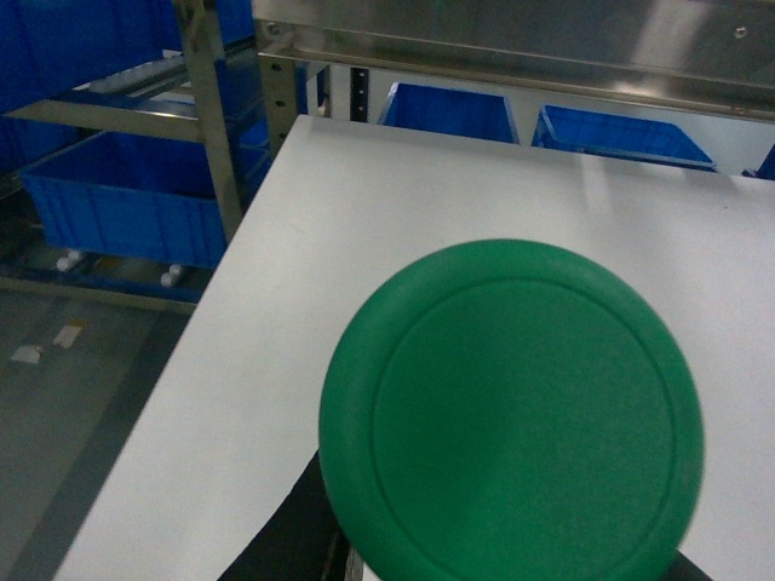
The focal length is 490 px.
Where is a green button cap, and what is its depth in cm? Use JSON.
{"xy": [515, 410], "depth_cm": 6.6}
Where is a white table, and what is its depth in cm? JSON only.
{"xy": [400, 194], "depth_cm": 48.7}
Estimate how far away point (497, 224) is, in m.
0.47
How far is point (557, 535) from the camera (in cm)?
6.2
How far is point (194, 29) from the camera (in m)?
0.58
